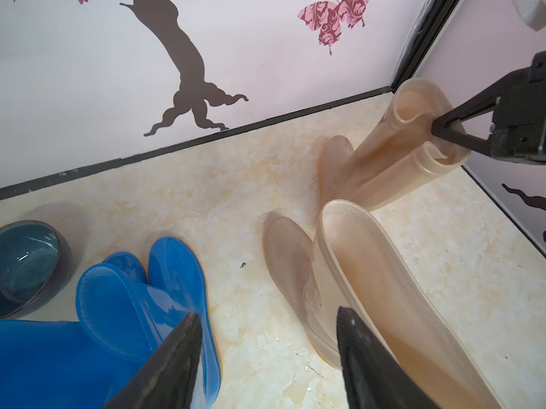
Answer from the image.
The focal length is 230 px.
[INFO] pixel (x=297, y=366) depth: 14.6 inches
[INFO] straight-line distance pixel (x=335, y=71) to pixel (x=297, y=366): 25.2 inches
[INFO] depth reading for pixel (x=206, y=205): 18.7 inches
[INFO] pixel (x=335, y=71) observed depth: 24.1 inches
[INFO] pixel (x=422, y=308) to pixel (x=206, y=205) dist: 15.7 inches
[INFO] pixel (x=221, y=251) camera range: 17.2 inches
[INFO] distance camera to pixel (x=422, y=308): 6.6 inches
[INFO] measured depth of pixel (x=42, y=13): 11.8 inches
